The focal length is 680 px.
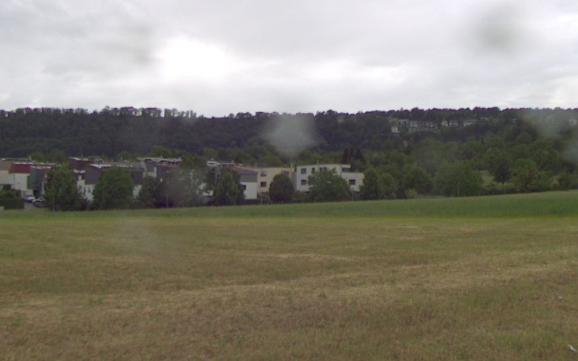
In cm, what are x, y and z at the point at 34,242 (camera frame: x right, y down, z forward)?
(-762, 178, 1950)

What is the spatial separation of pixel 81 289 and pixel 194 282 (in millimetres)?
1681

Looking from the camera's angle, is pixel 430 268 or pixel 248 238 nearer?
pixel 430 268

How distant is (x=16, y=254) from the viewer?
601 inches

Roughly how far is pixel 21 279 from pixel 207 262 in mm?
3851

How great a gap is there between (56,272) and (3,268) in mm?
1518

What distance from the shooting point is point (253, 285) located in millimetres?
9732

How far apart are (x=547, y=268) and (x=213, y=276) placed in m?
5.67

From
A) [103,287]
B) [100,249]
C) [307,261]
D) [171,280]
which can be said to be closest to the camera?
[103,287]

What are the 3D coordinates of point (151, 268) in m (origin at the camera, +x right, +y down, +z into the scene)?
(-2.51, 1.55, 12.14)

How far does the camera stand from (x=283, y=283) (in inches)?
389

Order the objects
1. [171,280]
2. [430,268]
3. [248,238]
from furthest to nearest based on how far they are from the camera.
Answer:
1. [248,238]
2. [430,268]
3. [171,280]

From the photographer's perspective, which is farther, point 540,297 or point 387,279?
point 387,279

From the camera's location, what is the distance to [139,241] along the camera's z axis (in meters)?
20.3

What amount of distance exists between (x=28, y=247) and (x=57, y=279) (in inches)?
288

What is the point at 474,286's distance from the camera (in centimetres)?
982

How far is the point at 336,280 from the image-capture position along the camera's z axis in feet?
33.7

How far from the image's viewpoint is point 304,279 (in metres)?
10.4

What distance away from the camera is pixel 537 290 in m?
9.65

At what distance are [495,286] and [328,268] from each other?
3185 mm

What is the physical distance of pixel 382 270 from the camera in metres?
11.6

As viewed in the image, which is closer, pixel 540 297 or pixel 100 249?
pixel 540 297

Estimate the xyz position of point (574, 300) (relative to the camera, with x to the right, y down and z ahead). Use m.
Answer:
(3.53, 1.44, 8.88)
